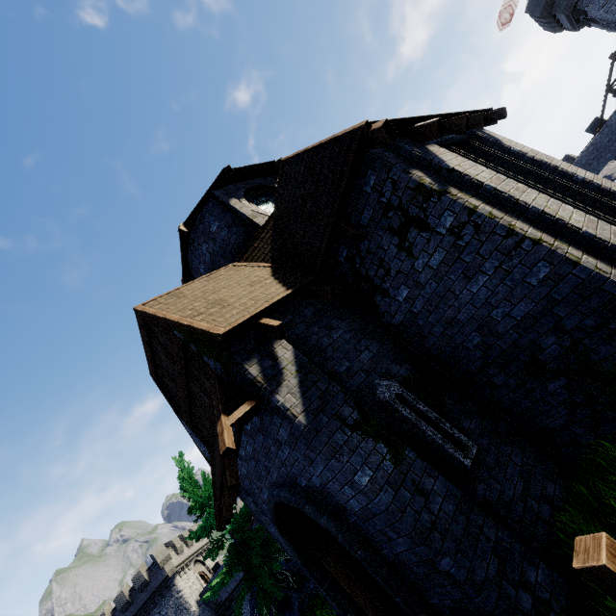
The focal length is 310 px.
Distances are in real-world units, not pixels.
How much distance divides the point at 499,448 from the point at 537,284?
2.88m

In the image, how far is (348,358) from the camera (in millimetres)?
5941

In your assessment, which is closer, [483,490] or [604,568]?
[604,568]

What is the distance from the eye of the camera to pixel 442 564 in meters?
3.82

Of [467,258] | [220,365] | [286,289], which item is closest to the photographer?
[467,258]

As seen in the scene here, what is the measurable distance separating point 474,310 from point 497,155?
4328mm

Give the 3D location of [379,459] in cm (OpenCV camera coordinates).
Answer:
(105, 221, 450)

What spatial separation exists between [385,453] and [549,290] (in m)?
3.36

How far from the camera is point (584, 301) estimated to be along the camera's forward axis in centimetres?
423

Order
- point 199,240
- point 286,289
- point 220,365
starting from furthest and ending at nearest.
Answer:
point 199,240
point 286,289
point 220,365

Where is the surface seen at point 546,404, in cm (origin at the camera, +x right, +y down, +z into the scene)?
(402, 163, 520)

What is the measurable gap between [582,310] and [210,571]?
170ft

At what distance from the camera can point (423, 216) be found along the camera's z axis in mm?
5102

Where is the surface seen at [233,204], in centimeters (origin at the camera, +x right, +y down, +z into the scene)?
(-249, -345, 1027)

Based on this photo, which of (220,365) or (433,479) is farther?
(220,365)

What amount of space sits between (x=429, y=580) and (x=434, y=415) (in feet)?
7.40

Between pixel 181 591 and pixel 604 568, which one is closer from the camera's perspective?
pixel 604 568

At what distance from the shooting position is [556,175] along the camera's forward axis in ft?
23.5

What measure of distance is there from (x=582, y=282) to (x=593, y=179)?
4671mm

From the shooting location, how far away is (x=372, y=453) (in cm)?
454

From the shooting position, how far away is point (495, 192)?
190 inches

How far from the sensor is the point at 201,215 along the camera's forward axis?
35.2 ft

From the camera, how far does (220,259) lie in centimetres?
1046
